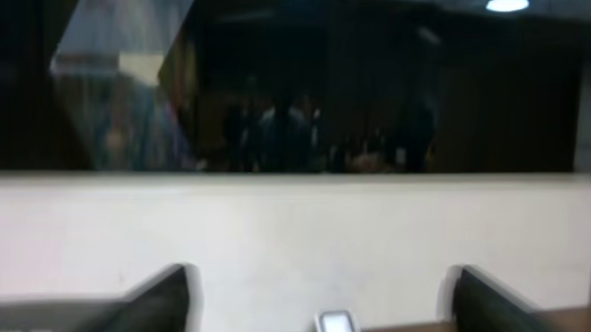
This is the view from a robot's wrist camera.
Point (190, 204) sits 80 cm from the camera.
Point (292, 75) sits 82 cm from the camera.
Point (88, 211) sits 78 cm from the camera.
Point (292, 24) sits 80 cm from the camera.
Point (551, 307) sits 97 cm from the camera.
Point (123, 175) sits 80 cm from the camera.
